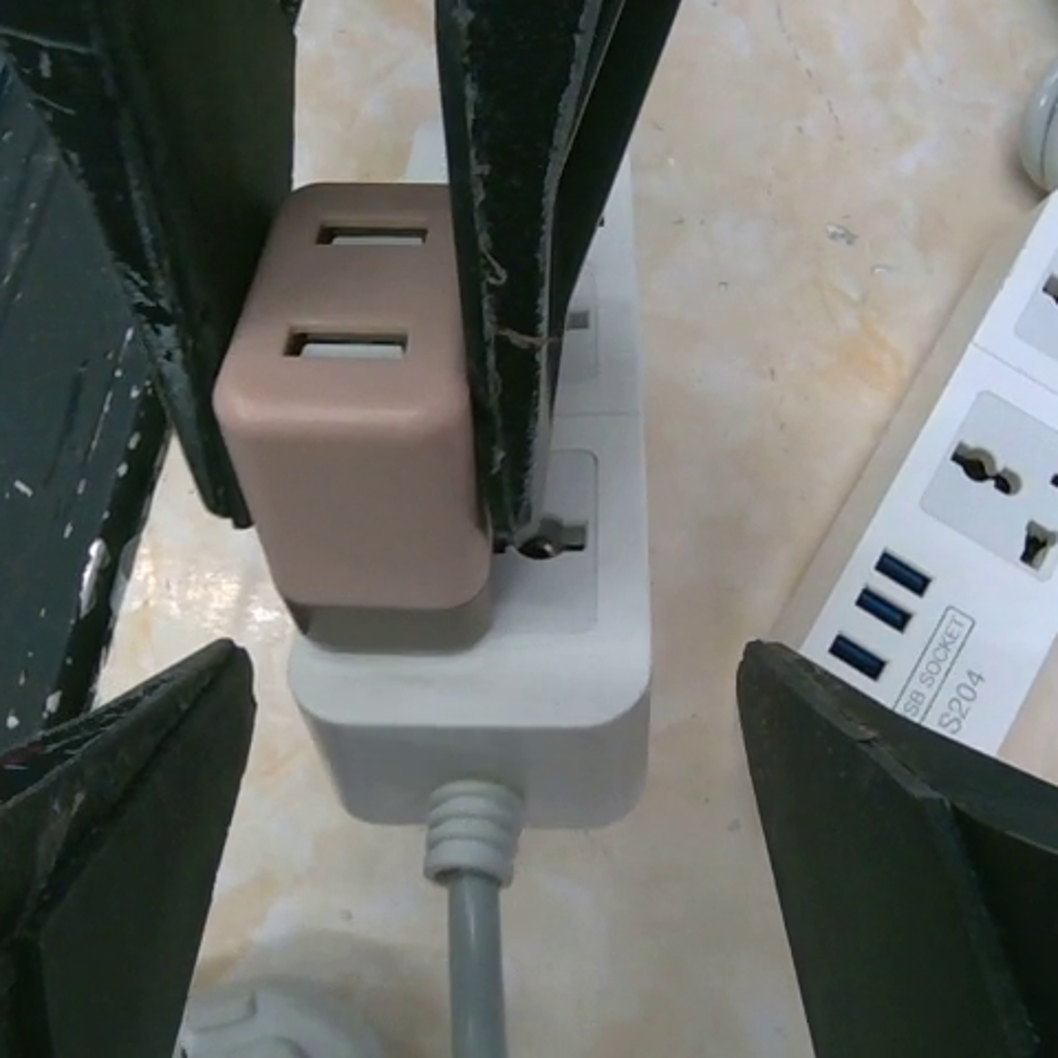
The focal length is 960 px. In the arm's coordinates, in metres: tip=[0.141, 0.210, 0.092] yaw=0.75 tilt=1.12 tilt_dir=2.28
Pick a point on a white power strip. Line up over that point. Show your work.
White power strip: pixel (955, 556)
Where the gripper would land: (499, 666)
Gap right in the image ≈ 0.106 m
Gap up in the image ≈ 0.032 m
Image right, in the arm's axes = (cos(yaw), sin(yaw)) = (cos(0.75), sin(0.75)) = (0.732, 0.682)
Image up, in the arm's axes = (-sin(yaw), cos(yaw)) = (-0.682, 0.732)
Move = gap right × image right + gap up × image up = 0.106 × (0.732, 0.682) + 0.032 × (-0.682, 0.732) = (0.056, 0.096) m
Goal = tip + move = (0.141, 0.210) + (0.056, 0.096) = (0.197, 0.306) m
Length of the move = √(0.056² + 0.096²) = 0.111 m
Lined up already (within 0.02 m)? 0.111 ≥ 0.02, so no
